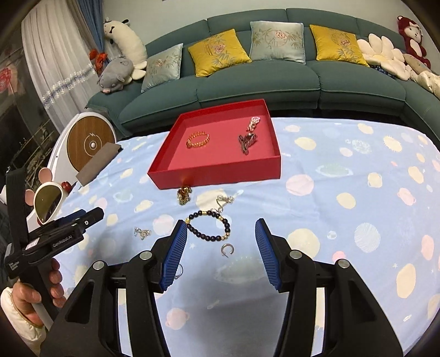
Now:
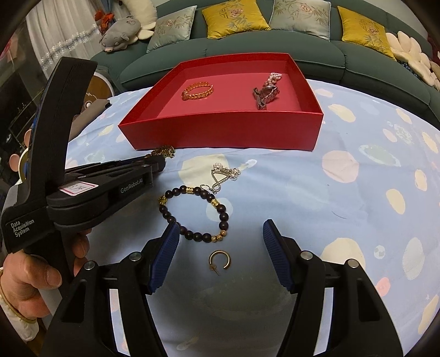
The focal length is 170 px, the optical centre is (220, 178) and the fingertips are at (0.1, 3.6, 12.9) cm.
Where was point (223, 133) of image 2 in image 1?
[221, 175]
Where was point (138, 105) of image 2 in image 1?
[157, 157]
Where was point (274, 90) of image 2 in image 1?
[253, 136]
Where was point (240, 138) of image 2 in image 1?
[232, 177]
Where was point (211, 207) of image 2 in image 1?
[218, 221]
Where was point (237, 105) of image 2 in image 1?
[228, 150]
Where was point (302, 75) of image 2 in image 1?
[272, 120]
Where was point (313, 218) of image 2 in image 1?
[280, 219]
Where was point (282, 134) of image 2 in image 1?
[258, 171]
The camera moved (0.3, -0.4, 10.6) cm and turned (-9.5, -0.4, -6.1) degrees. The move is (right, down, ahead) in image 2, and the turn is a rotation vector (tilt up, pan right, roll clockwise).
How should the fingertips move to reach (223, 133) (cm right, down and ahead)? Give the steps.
In image 1: (221, 175)
Lens distortion: too large to triangulate
Depth by eye ≈ 17.1 cm
Right of the camera ≈ 0.3 cm
Down from the camera ≈ -4.7 cm
From the fingertips = (right, down, depth) - fingertips = (0.3, -4.7, 17.1) - (0.1, 3.6, 12.9) = (0.2, -8.3, 4.2) cm
If I closed now, would that point be between the fingertips? no
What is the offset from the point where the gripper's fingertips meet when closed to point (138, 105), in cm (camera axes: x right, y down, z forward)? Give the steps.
In image 1: (157, 157)
Lens distortion: too large to triangulate
Depth by eye ≈ 21.8 cm
Right of the camera ≈ -12.3 cm
Down from the camera ≈ -10.9 cm
From the fingertips = (right, down, depth) - fingertips = (-12.3, -10.9, 21.8) - (0.1, 3.6, 12.9) = (-12.4, -14.5, 8.9) cm
If I closed now, would that point be between the fingertips? no
